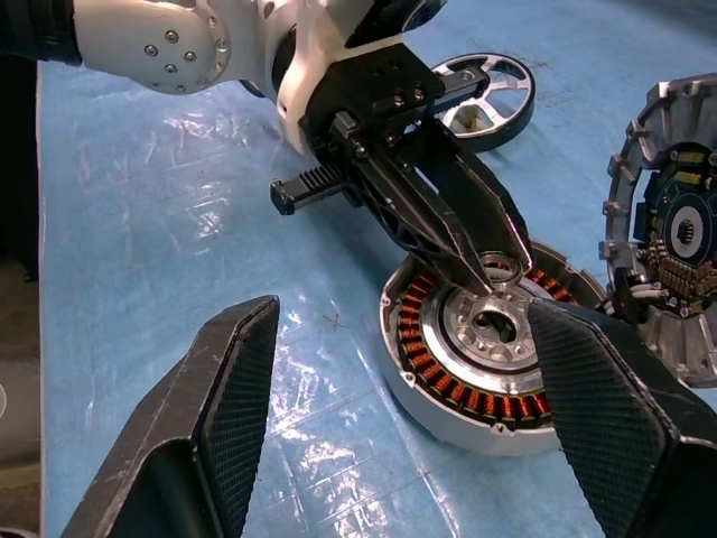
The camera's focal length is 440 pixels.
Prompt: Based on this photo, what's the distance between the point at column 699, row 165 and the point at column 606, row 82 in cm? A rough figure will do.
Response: Approximately 31 cm

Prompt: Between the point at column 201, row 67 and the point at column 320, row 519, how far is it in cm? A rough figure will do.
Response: Approximately 21 cm

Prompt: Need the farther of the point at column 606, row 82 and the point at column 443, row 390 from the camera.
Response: The point at column 606, row 82

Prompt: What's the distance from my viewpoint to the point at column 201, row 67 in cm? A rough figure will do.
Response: Approximately 22 cm

